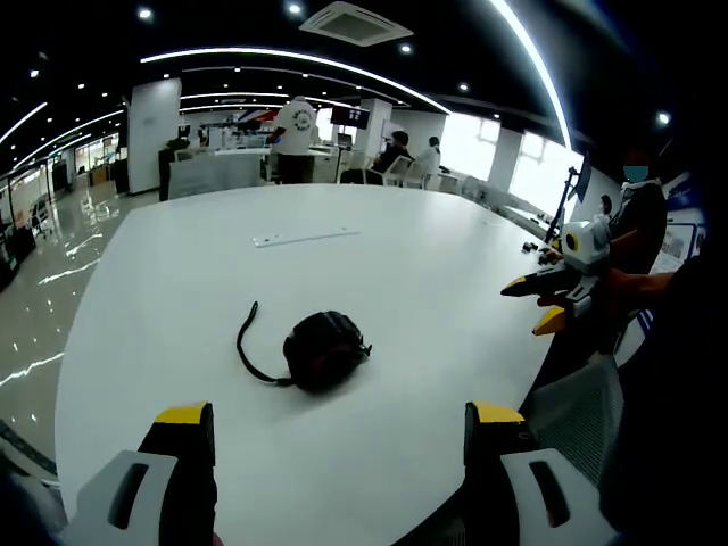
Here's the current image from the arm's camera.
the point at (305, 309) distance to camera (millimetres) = 378
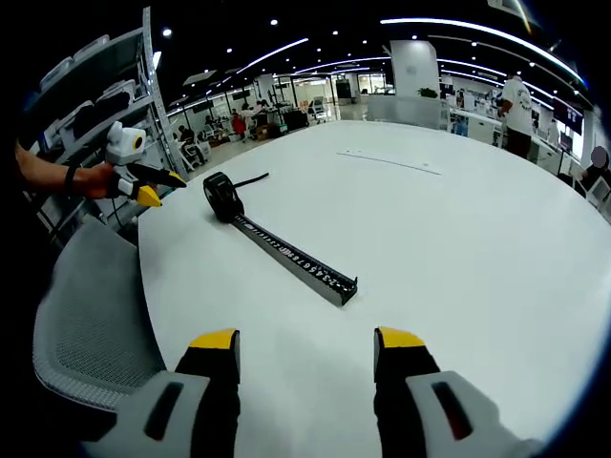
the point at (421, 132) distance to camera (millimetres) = 713
